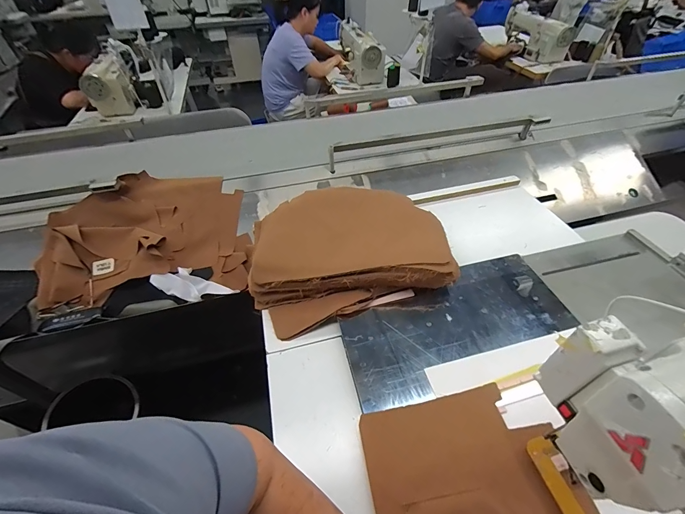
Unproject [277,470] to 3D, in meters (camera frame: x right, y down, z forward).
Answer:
(-0.065, 0.214, 0.316)

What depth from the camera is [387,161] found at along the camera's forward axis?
1.138 meters

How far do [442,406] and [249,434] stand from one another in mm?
331

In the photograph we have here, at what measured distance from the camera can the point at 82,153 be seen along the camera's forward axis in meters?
1.143

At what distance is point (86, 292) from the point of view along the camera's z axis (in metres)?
0.859

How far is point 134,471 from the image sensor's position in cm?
17.7

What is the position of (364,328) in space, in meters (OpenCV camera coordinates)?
(0.042, 0.140, 0.620)

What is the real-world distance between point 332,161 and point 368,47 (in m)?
0.950

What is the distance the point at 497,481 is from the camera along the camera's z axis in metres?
0.442

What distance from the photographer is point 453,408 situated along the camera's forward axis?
0.512 m

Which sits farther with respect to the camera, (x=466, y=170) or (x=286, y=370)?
(x=466, y=170)

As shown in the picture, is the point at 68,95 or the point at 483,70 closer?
the point at 68,95

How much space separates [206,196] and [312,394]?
764mm

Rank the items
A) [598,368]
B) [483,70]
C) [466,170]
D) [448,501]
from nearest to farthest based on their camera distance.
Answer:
1. [598,368]
2. [448,501]
3. [466,170]
4. [483,70]

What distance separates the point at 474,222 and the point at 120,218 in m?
1.007

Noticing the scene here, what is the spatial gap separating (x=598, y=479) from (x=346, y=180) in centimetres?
93.8

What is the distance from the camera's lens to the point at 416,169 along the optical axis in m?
1.138

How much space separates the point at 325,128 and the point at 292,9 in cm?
78.5

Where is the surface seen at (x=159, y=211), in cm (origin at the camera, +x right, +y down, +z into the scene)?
(-55.7, -13.9, 96.1)

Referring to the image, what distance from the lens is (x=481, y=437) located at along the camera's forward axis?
0.478 meters

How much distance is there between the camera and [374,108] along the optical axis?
1.641m

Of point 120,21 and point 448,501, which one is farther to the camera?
point 120,21

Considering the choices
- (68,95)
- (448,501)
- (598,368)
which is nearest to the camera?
(598,368)
